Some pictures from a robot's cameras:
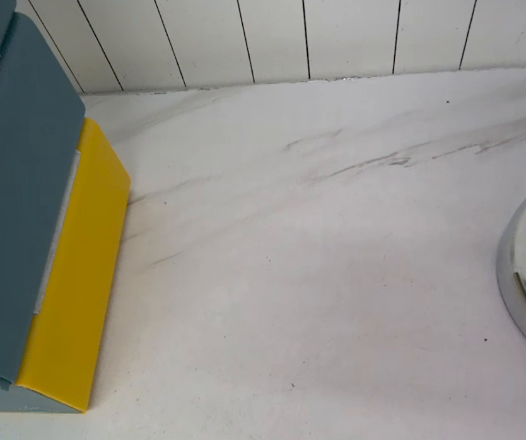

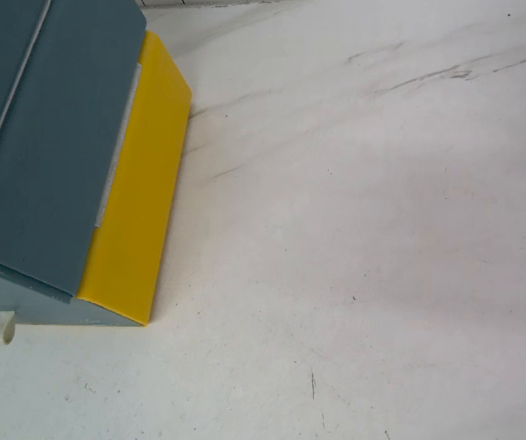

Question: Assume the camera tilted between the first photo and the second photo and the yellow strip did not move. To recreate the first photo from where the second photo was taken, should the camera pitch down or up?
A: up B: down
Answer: A

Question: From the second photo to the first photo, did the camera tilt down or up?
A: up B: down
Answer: A

